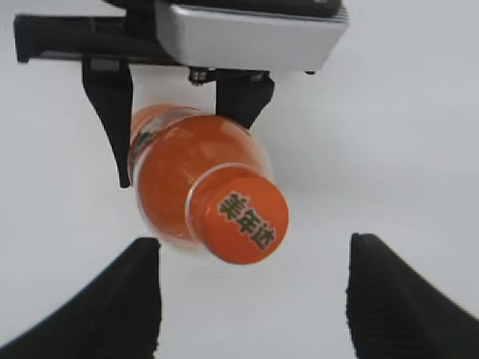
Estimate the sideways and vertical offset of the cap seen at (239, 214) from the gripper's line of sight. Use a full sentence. Before approaching the cap seen at (239, 214), the arm must first move 0.5 cm to the left and 0.1 cm up.
